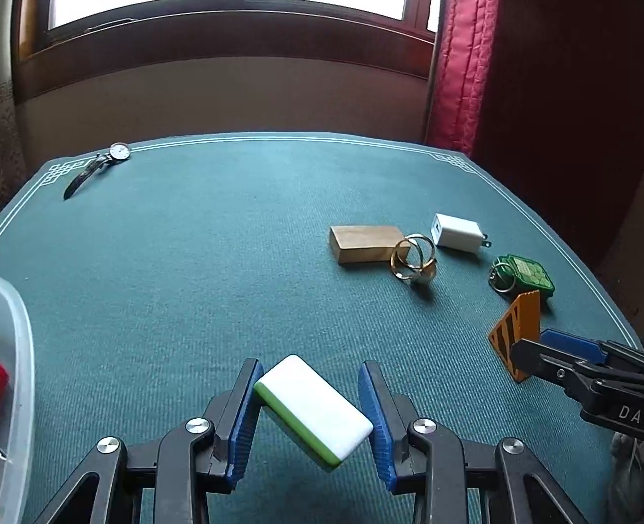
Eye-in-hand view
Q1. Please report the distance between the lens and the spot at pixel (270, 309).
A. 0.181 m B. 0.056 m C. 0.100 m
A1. A

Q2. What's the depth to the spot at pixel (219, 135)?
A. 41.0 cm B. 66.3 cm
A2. A

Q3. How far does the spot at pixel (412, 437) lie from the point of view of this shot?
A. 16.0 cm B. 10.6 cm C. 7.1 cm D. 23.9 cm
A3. C

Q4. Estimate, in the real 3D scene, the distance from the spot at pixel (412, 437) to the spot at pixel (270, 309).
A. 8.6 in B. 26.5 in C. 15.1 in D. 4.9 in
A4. D

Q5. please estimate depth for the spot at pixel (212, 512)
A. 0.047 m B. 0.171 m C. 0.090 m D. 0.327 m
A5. C

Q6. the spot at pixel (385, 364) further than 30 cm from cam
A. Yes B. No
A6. B

